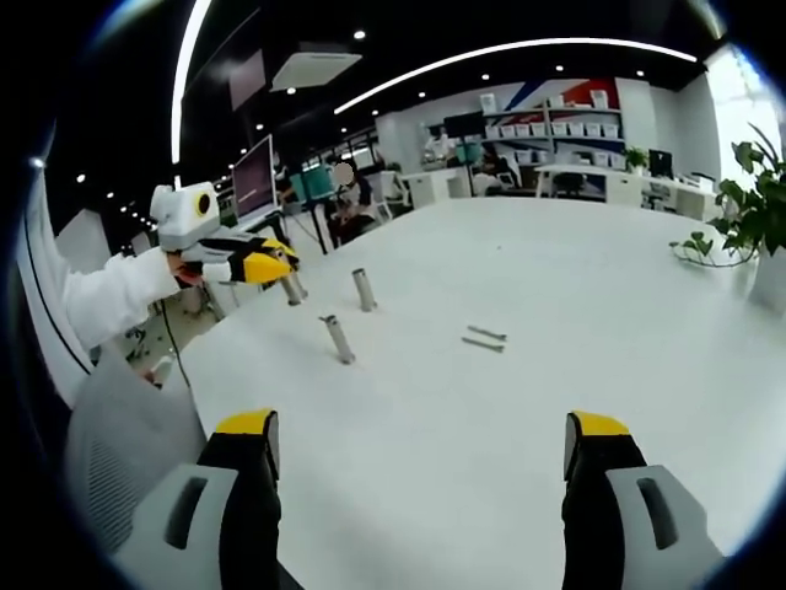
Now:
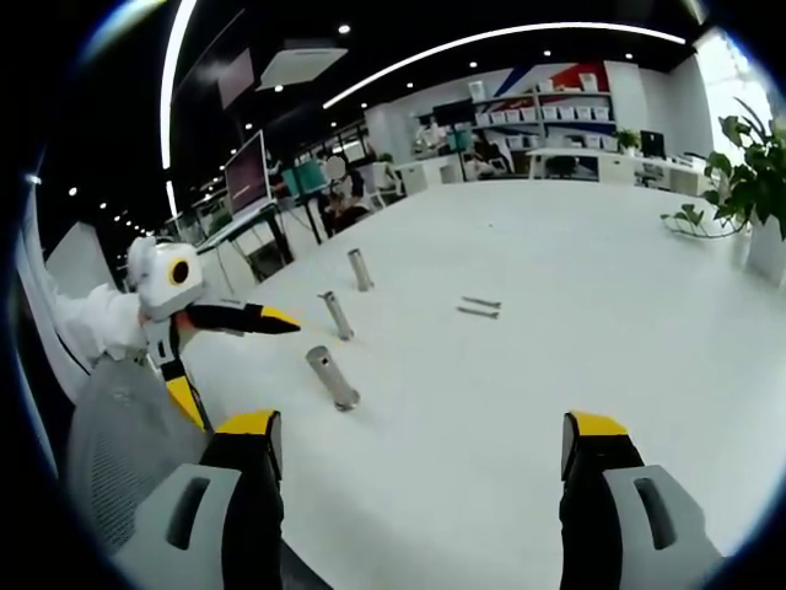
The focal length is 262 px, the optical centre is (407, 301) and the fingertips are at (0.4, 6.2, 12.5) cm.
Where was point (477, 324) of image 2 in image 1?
[481, 355]
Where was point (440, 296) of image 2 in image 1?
[444, 322]
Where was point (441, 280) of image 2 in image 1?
[446, 305]
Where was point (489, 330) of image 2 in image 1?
[493, 362]
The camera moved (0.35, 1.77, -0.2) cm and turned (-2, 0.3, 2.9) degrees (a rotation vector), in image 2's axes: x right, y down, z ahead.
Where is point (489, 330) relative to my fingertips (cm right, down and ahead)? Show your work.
Match in image 1: (493, 362)
Lens distortion: too large to triangulate
Depth ~ 26.2 cm
Right of the camera ~ 8.5 cm
Down from the camera ~ 3.0 cm
From the fingertips = (right, down, depth) - fingertips = (8.5, 3.0, 26.2) - (0.4, 6.2, 12.5) = (8.1, -3.2, 13.7) cm
Between the fingers? no
